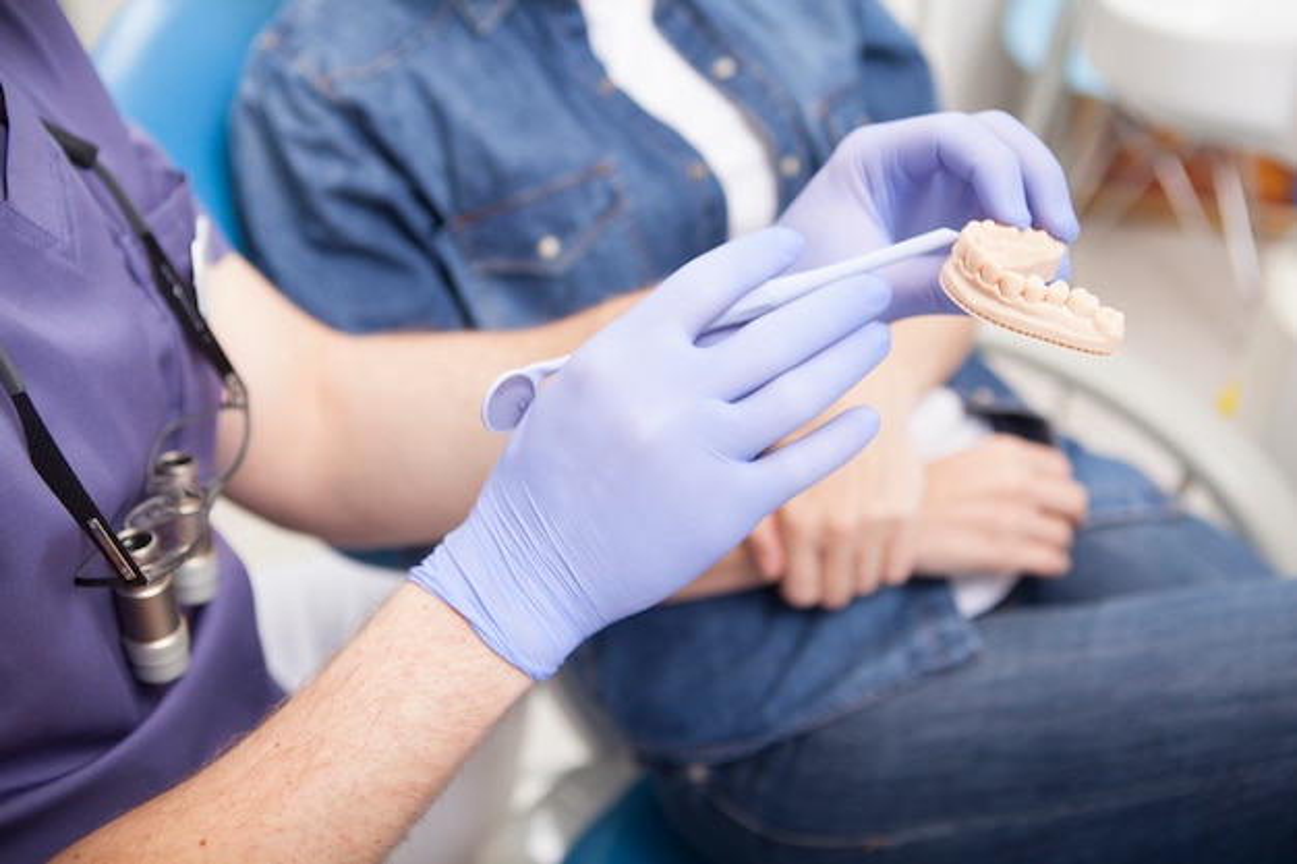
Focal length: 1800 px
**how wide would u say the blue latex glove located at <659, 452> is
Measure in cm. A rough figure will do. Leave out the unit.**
9

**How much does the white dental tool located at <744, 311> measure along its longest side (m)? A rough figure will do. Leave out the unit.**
0.20

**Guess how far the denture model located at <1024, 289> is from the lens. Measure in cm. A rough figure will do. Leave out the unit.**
63

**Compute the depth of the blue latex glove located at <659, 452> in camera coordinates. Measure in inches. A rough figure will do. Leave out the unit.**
26

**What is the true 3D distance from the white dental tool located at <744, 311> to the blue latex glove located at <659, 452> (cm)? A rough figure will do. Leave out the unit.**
7

